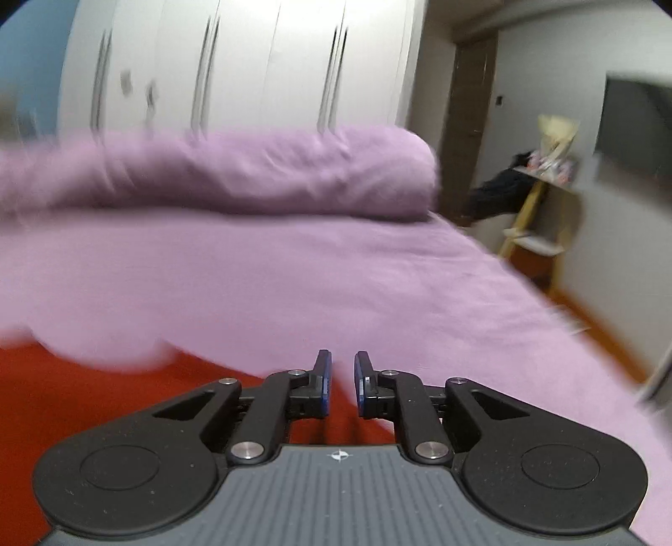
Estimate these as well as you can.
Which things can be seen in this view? Bed with lilac bedding, red-orange fabric, white wardrobe, door, small stand, wall-mounted screen, gripper
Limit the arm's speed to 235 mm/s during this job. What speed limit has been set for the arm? 235 mm/s
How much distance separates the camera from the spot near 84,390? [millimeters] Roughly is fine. Around 165 millimeters
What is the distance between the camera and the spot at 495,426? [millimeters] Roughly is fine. Around 60 millimeters
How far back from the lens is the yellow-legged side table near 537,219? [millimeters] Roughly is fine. Around 1734 millimeters
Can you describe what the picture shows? A black and grey gripper faces a bed with lilac bedding and a piece of red-orange fabric, with white wardrobe doors, a brown door, a small stand and a wall-mounted dark screen in the background.
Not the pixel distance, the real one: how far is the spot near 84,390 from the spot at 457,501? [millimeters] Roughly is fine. Around 247 millimeters
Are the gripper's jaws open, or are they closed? Slightly open
